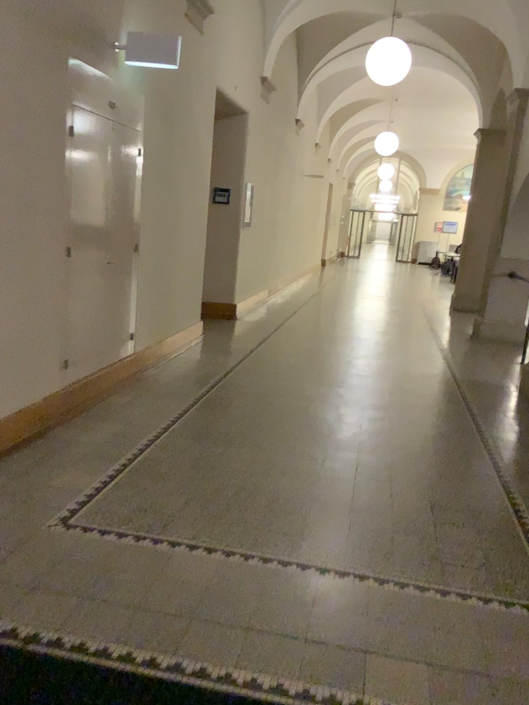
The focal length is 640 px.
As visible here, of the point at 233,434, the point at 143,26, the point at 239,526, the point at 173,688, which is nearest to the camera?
the point at 173,688

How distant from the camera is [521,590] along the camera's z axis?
2.57 metres

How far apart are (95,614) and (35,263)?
6.74ft

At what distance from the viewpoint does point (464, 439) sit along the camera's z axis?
14.4 ft

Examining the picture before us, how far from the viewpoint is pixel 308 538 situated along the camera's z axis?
111 inches

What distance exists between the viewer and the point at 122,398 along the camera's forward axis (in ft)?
15.2

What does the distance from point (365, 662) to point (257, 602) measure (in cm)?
45

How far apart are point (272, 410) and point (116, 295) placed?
143 cm

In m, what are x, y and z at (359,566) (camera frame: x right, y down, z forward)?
(0.39, 0.88, 2.63)

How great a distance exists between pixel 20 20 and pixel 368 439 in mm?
3092

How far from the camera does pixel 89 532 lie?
2.71 meters

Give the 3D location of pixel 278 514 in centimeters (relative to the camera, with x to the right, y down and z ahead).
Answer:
(7, 77, 302)

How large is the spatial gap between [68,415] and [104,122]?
6.40 ft

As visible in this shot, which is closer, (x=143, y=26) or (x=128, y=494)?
(x=128, y=494)

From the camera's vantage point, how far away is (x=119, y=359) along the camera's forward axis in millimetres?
4918

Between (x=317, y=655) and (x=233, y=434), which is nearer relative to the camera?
(x=317, y=655)

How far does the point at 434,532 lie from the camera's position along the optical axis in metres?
2.98

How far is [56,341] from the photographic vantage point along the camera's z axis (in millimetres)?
3882

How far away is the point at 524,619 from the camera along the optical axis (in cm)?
238

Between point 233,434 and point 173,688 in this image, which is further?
point 233,434

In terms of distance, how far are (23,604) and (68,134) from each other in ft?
8.74

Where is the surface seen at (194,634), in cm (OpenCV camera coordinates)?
(-23, 93, 213)

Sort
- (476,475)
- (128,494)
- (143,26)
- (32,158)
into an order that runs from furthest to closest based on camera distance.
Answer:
(143,26) → (476,475) → (32,158) → (128,494)
